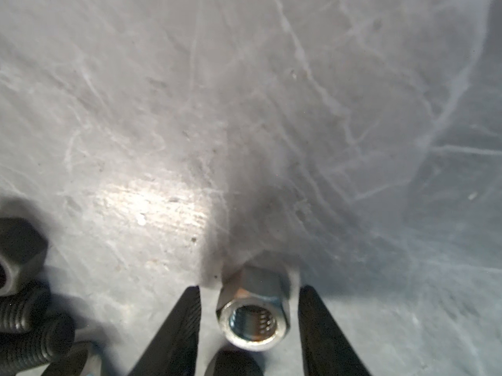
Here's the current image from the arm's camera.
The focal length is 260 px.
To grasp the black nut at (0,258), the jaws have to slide left.
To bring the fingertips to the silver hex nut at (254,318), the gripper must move 3 millimeters to the right, 8 millimeters down and 1 millimeter back.
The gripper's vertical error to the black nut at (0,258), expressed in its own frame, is 15 millimeters up.
